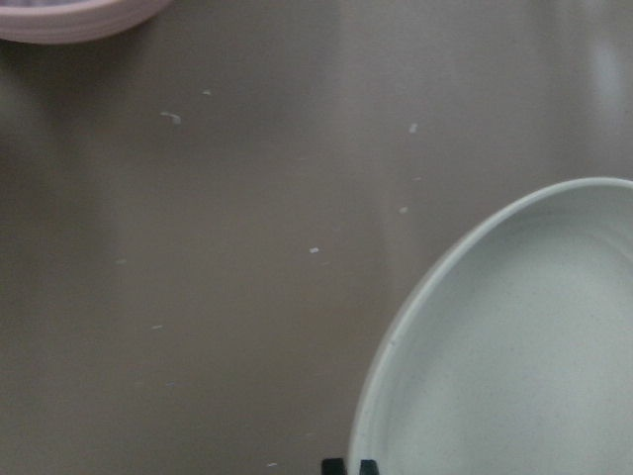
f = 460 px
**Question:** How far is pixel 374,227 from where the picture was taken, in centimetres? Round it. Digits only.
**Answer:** 32

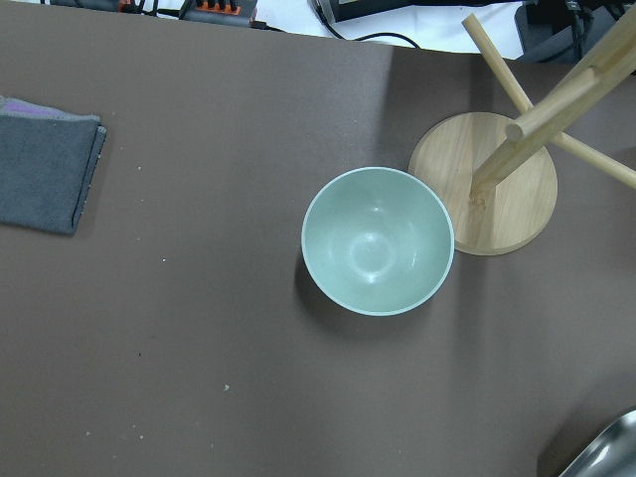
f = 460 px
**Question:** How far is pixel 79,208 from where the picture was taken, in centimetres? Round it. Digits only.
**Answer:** 47

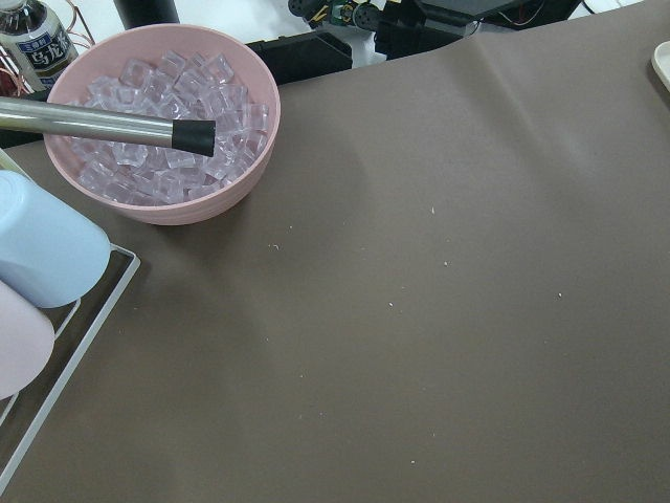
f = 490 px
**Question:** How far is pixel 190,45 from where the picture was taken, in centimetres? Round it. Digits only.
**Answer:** 47

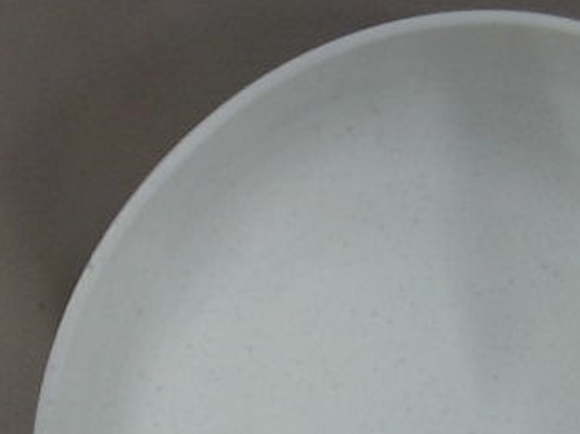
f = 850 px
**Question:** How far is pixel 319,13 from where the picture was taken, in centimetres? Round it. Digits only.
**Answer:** 21

